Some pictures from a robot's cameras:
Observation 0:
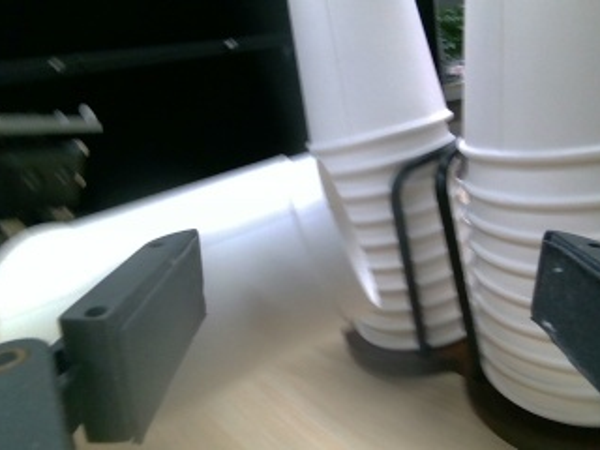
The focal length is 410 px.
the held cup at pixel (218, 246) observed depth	12cm
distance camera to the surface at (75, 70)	111cm
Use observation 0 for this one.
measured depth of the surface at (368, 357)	25cm
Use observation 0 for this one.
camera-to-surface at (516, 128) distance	14cm
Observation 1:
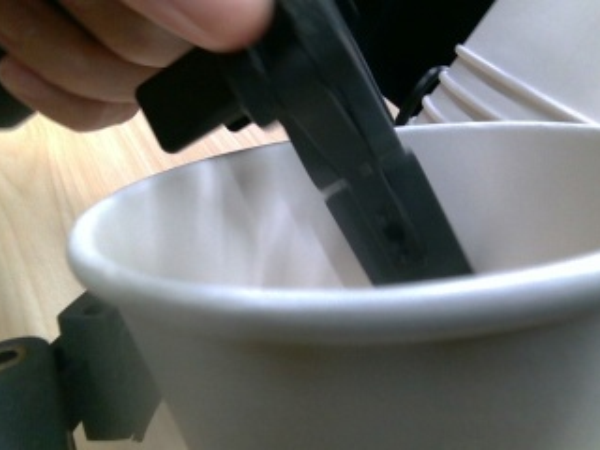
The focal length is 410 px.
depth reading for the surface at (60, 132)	25cm
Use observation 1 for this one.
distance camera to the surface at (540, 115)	15cm
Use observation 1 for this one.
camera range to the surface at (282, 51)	6cm
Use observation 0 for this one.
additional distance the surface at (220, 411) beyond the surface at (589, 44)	14cm
